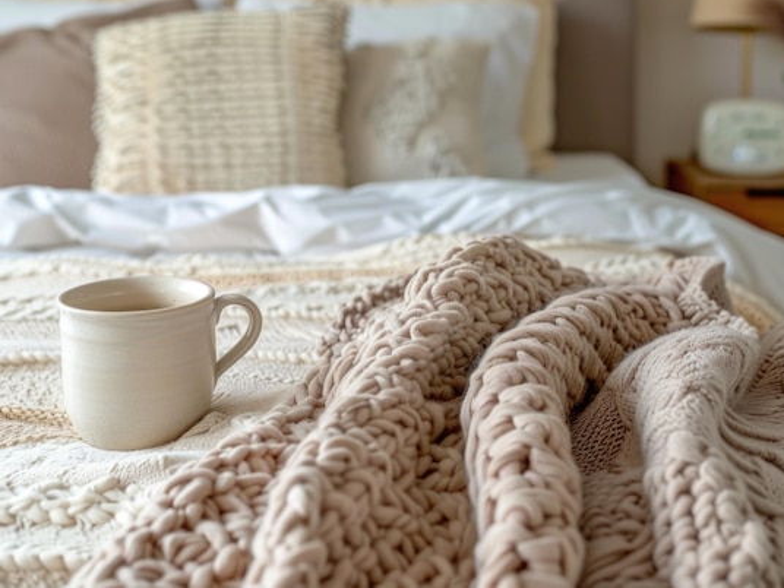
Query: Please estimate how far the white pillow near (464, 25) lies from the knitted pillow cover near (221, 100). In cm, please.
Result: 52.5 cm
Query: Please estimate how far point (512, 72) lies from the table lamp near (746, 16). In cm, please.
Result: 51.0 cm
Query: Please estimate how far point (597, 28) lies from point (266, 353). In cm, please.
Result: 145.1 cm
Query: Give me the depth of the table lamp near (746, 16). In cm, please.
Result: 293.2 cm
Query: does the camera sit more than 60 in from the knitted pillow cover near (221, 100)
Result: Yes
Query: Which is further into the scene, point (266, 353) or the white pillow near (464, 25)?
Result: The white pillow near (464, 25)
